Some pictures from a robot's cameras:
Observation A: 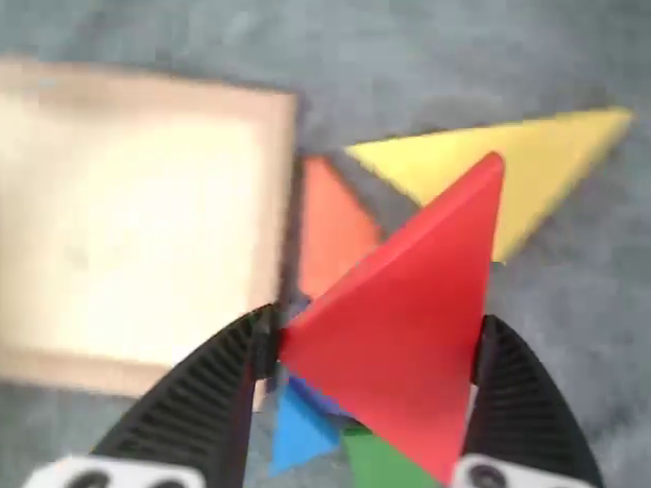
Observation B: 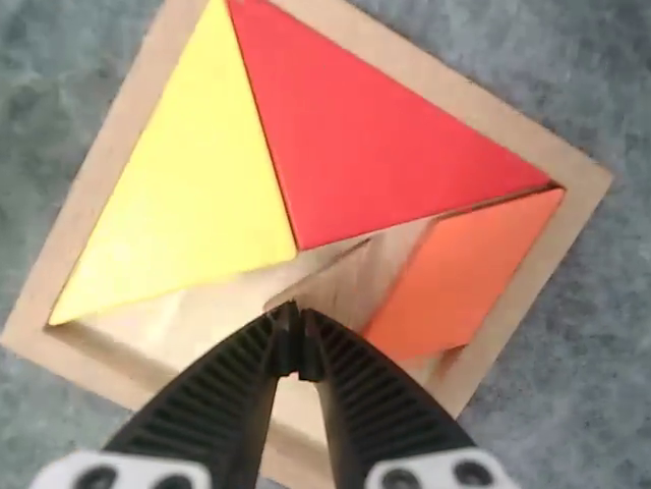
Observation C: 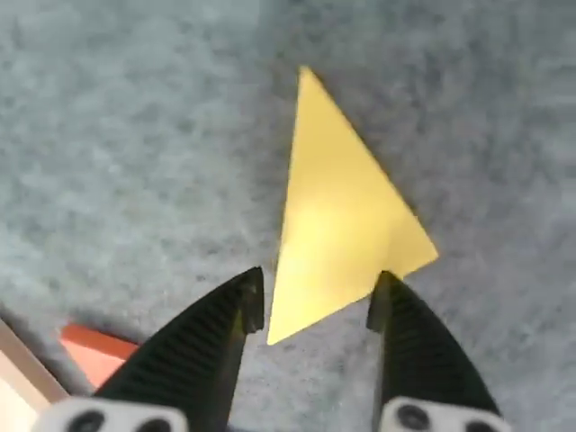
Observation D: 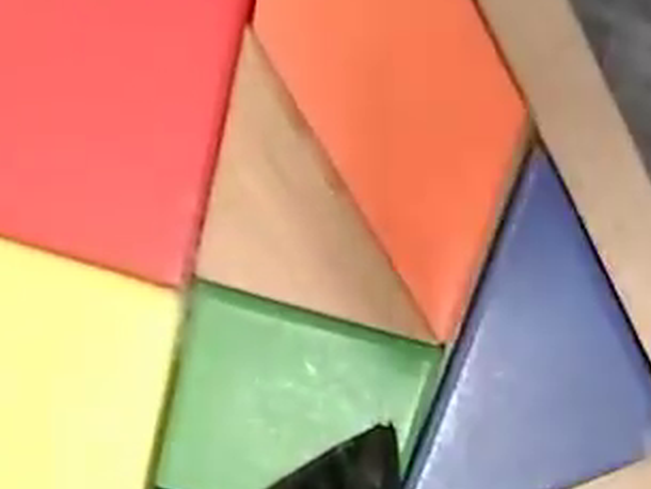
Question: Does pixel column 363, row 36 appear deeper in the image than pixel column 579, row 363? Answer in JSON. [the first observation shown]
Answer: {"answer": false}

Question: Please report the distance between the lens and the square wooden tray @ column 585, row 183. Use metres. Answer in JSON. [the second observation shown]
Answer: {"answer_m": 0.123}

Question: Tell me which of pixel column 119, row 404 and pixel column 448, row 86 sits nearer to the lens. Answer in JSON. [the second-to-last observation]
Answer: {"answer": "pixel column 119, row 404"}

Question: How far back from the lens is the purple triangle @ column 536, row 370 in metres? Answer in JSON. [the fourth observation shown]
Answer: {"answer_m": 0.141}

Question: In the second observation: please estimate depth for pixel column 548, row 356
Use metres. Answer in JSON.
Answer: {"answer_m": 0.138}

